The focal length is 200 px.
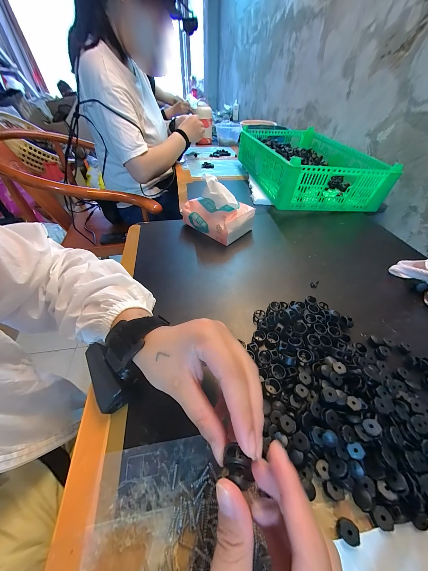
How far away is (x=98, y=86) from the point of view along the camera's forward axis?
567mm

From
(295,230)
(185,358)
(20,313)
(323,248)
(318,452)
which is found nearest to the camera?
(185,358)

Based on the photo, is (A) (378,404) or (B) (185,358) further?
(A) (378,404)

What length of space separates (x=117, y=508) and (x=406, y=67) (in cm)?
97.3

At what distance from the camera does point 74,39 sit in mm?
530

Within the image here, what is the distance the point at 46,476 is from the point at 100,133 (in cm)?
90.5

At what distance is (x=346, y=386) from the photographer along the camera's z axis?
0.693 ft

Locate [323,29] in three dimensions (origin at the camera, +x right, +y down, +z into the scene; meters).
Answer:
(0.404, -0.946, 0.738)

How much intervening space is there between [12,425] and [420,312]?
1.795 feet

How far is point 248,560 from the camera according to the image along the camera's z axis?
0.098 m

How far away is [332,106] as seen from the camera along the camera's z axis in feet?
2.371

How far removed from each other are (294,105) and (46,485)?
1.446 m

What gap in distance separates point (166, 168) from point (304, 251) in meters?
0.606

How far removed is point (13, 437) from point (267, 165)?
2.330 ft

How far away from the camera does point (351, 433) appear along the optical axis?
0.576ft

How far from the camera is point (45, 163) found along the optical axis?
4.942 ft

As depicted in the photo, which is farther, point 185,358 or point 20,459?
point 20,459

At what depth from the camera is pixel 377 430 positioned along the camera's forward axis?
170 mm

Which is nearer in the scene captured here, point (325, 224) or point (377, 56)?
point (325, 224)

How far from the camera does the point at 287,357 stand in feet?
0.743

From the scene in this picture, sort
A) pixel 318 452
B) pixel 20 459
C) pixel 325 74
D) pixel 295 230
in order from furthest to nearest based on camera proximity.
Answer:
pixel 325 74, pixel 295 230, pixel 20 459, pixel 318 452

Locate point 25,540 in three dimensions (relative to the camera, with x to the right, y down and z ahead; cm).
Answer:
(-19.7, 26.6, 20.8)

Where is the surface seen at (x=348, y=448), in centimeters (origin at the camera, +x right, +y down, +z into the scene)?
(11.6, 14.0, 17.2)
